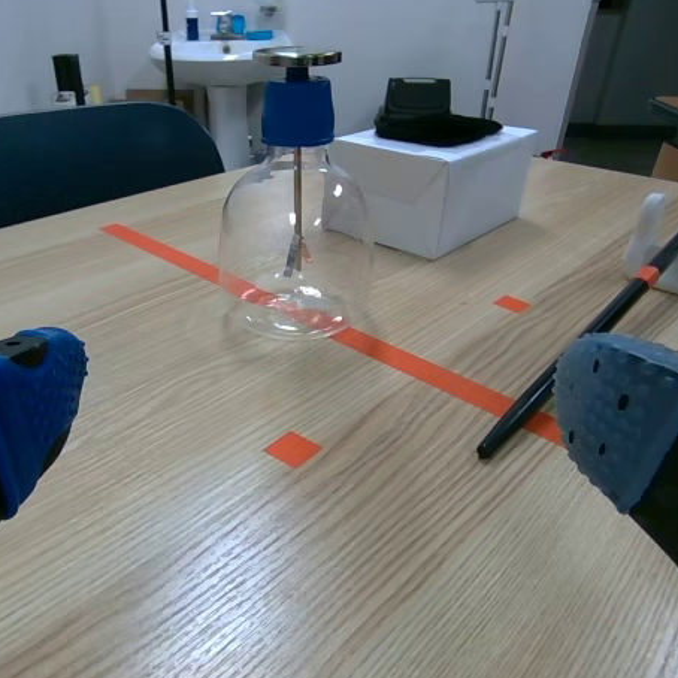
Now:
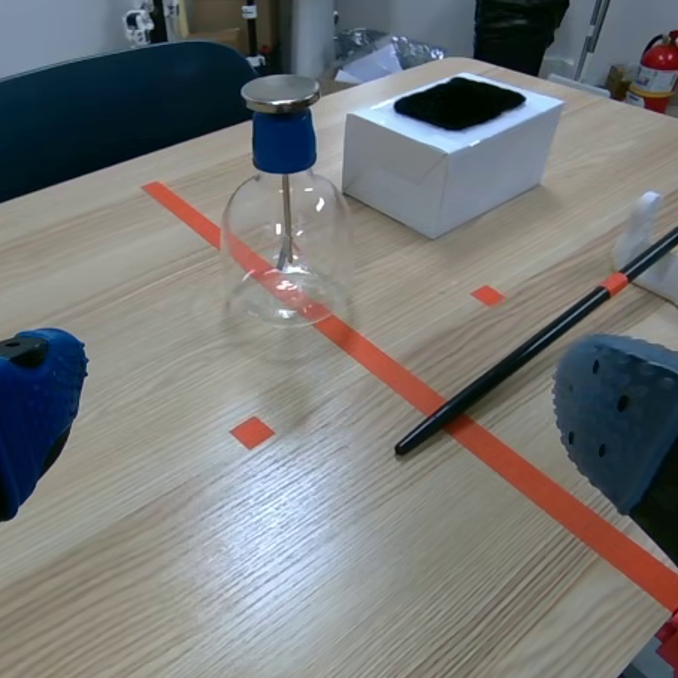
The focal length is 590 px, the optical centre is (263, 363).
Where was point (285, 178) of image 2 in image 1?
[299, 154]
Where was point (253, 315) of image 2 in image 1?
[258, 332]
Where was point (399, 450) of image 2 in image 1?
[483, 453]
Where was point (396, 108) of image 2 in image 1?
[378, 134]
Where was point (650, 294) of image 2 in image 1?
[673, 296]
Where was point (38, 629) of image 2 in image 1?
out of view
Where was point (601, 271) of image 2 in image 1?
[614, 278]
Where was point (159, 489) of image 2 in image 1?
[182, 525]
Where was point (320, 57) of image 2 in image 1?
hidden
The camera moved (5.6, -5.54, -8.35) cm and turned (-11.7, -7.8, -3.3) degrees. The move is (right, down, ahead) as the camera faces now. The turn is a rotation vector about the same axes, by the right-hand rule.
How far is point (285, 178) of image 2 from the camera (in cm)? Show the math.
In image 1: (299, 154)
Lens distortion: small
Without the rotation = (299, 154) rotated by (11.7, 7.8, 3.3) degrees = (406, 5)
Shift in y = 5 - 178 = -173 px
Pixels from centre = 5 - 363 = -358 px
Depth = (focal length * move down - pixels from centre * move ahead) / shift = (590 * (-5.54) - (-358) * (-8.35)) / (-173) = (-3268.6 - 2989.3) / (-173) = -6257.9 / (-173) = 36.2 cm
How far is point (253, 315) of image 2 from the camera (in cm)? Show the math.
In image 1: (258, 332)
Lens distortion: small
Without the rotation = (258, 332) rotated by (11.7, 7.8, 3.3) degrees = (346, 209)
Shift in y = 209 - 315 = -106 px
Pixels from centre = 209 - 363 = -154 px
Depth = (focal length * move down - pixels from centre * move ahead) / shift = (590 * (-5.54) - (-154) * (-8.35)) / (-106) = (-3268.6 - 1285.9) / (-106) = -4554.5 / (-106) = 43.0 cm
